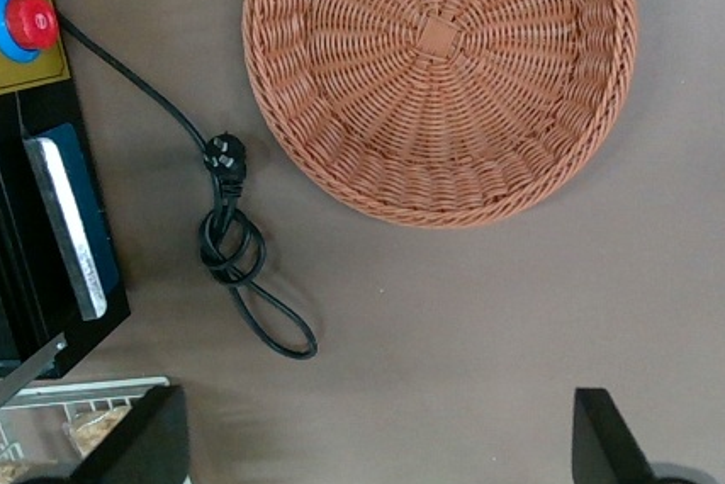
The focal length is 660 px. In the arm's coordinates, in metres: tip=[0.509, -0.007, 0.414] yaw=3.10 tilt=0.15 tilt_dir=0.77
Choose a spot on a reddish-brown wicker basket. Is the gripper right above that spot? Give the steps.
Reddish-brown wicker basket: pixel (440, 28)
Going straight down, the gripper lands at: (464, 121)
Gap right in the picture: about -0.019 m
Gap up in the picture: about 0.076 m
Picture right, in the arm's axes = (cos(yaw), sin(yaw)) = (cos(3.10), sin(3.10)) = (-0.999, 0.042)
Picture up, in the arm's axes = (-sin(yaw), cos(yaw)) = (-0.042, -0.999)
Move = gap right * picture right + gap up * picture up = -0.019 * (-0.999, 0.042) + 0.076 * (-0.042, -0.999) = (0.016, -0.077) m
New position = tip + move = (0.509, -0.007) + (0.016, -0.077) = (0.525, -0.084) m
Distance to move = sqrt(0.016^2 + (-0.077)^2) = 0.079 m
Lined up (within 0.02 m)? 0.079 >= 0.02, so no
